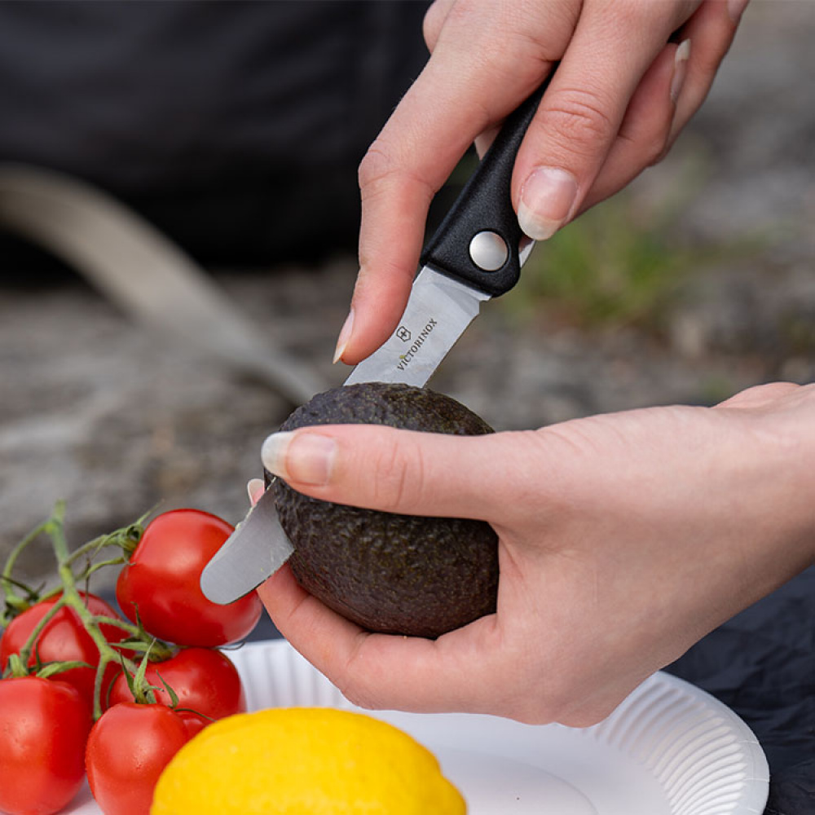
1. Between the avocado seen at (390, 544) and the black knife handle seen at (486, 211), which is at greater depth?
It would be the black knife handle.
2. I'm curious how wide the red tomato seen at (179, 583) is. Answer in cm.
Somewhere near 3.7 centimeters.
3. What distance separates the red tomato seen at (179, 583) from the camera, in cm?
42.9 centimeters or so.
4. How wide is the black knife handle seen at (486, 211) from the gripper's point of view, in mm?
Roughly 21 millimeters.
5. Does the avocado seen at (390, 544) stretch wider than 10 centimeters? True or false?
false
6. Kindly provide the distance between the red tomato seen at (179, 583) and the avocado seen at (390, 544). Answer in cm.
6.6 centimeters or so.
